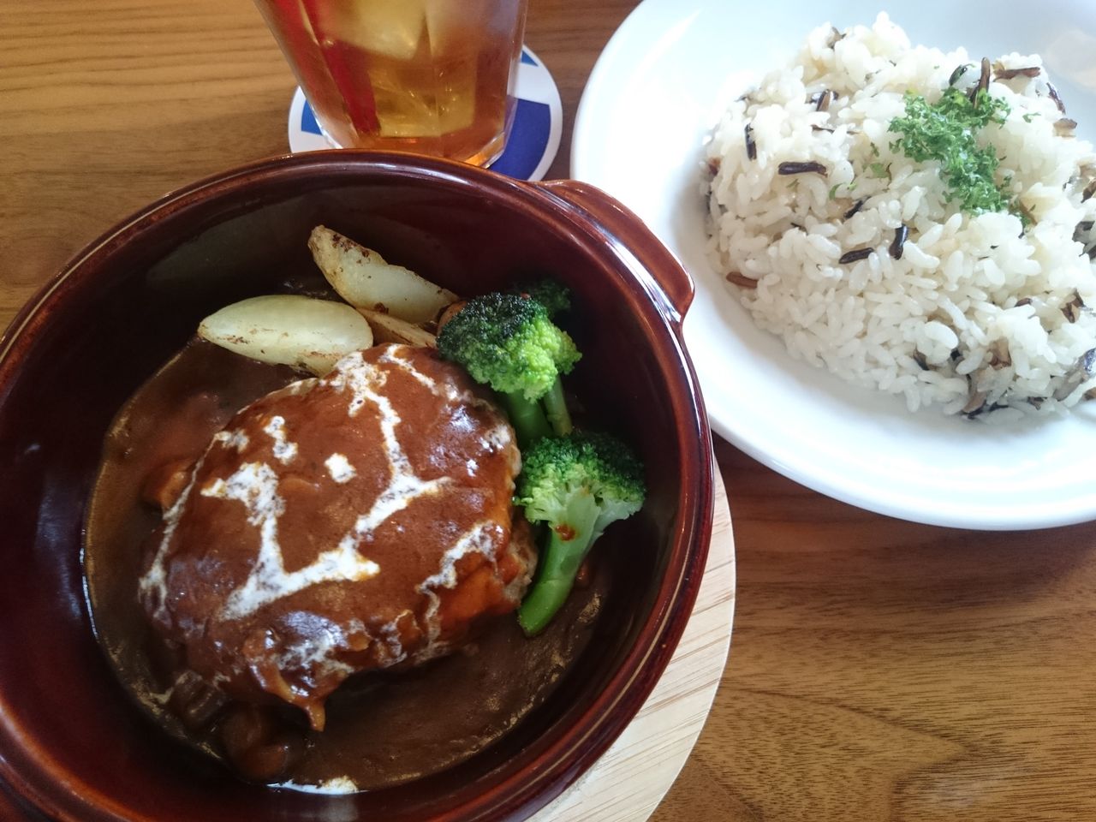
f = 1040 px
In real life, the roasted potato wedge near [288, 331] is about 5.2 centimeters long.
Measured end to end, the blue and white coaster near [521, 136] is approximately 10.2 centimeters.
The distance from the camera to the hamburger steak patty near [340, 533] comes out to 26.7 centimeters.
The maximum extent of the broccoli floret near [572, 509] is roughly 5.9 centimeters.
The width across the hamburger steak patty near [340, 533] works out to 8.0 centimeters.
